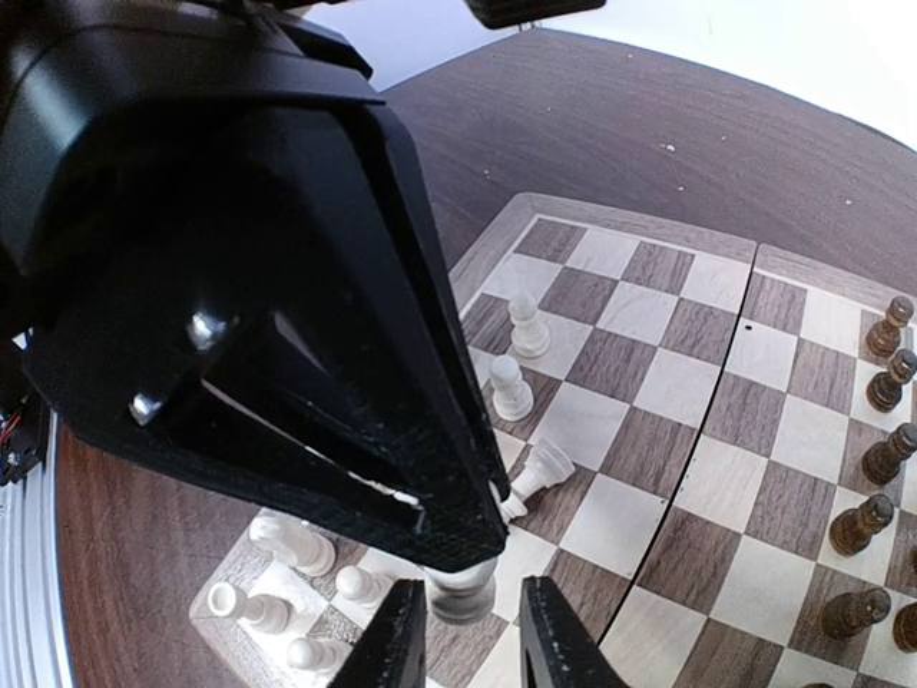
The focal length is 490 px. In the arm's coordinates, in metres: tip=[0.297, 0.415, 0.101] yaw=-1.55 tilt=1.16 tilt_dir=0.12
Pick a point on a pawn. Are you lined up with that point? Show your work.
Pawn: pixel (513, 400)
Going straight down, the gripper lands at: (473, 600)
Error right in the image ≈ 0.005 m
Error up in the image ≈ 0.084 m
Image right, in the arm's axes = (cos(yaw), sin(yaw)) = (cos(-1.55), sin(-1.55)) = (0.021, -1.000)
Image up, in the arm's axes = (-sin(yaw), cos(yaw)) = (1.000, 0.021)
Move = error right * image right + error up * image up = 0.005 * (0.021, -1.000) + 0.084 * (1.000, 0.021) = (0.084, -0.003) m
Target = tip + move = (0.297, 0.415) + (0.084, -0.003) = (0.381, 0.412) m
Distance to move = sqrt(0.084^2 + (-0.003)^2) = 0.084 m
Lined up (within 0.02 m)? 0.084 >= 0.02, so no
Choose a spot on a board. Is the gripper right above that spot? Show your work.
Board: pixel (654, 383)
Going straight down, the gripper lands at: (473, 600)
Error right in the image ≈ 0.061 m
Error up in the image ≈ 0.088 m
Image right, in the arm's axes = (cos(yaw), sin(yaw)) = (cos(-1.55), sin(-1.55)) = (0.021, -1.000)
Image up, in the arm's axes = (-sin(yaw), cos(yaw)) = (1.000, 0.021)
Move = error right * image right + error up * image up = 0.061 * (0.021, -1.000) + 0.088 * (1.000, 0.021) = (0.089, -0.059) m
Target = tip + move = (0.297, 0.415) + (0.089, -0.059) = (0.386, 0.356) m
Distance to move = sqrt(0.089^2 + (-0.059)^2) = 0.107 m
Lined up (within 0.02 m)? 0.107 >= 0.02, so no
